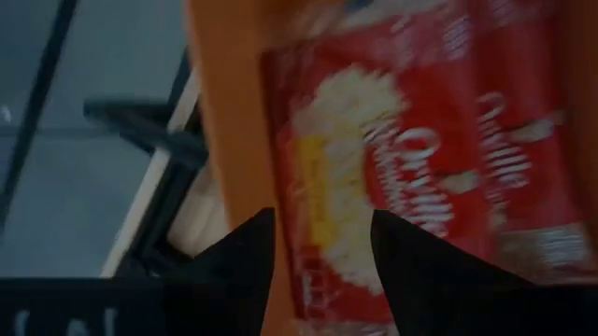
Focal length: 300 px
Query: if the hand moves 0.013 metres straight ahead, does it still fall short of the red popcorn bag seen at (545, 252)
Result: yes
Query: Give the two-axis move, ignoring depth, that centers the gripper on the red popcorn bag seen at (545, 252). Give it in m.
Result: In the wrist camera view, aligning the jaws with the red popcorn bag seen at (545, 252) takes a move of 0.106 metres right and 0.030 metres down.
